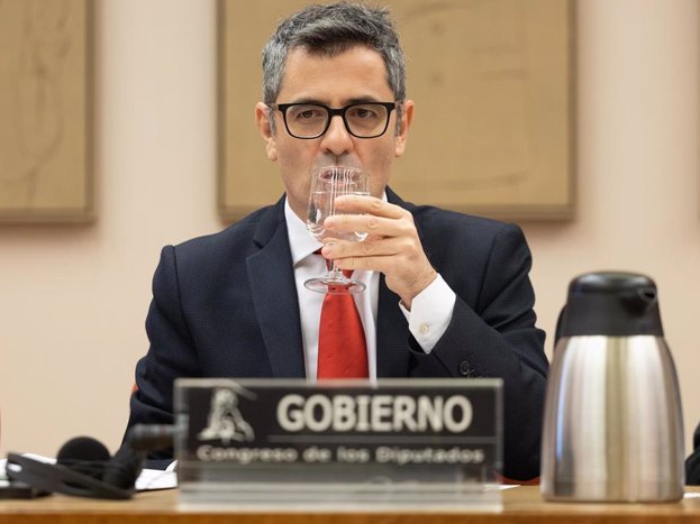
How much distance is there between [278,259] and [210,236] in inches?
12.3

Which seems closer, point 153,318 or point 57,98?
point 153,318

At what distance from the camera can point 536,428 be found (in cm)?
430

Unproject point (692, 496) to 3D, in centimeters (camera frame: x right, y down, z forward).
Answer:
(38, 26, 278)

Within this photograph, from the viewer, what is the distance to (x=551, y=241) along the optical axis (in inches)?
279

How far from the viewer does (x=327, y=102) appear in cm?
478

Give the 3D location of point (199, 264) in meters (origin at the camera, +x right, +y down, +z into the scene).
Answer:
(-0.31, 0.00, 5.15)

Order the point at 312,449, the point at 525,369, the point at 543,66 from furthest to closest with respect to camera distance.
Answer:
1. the point at 543,66
2. the point at 525,369
3. the point at 312,449

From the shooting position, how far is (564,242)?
7.07 metres

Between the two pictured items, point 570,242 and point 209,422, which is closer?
point 209,422

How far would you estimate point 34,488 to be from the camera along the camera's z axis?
8.47 ft

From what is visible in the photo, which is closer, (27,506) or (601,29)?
(27,506)

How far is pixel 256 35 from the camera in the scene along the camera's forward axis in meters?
7.11

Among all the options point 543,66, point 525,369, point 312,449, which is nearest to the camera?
point 312,449

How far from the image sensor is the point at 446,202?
7029mm

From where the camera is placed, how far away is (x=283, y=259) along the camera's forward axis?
16.6ft

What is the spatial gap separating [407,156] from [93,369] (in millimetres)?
1148

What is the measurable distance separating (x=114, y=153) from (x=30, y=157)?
243 mm

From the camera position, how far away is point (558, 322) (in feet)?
9.64

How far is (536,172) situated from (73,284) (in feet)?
4.65

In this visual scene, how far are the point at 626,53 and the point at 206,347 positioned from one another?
8.29ft

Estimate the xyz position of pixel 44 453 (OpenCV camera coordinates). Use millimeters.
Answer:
(-904, 569, 7331)

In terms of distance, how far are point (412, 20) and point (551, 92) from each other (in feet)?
1.46
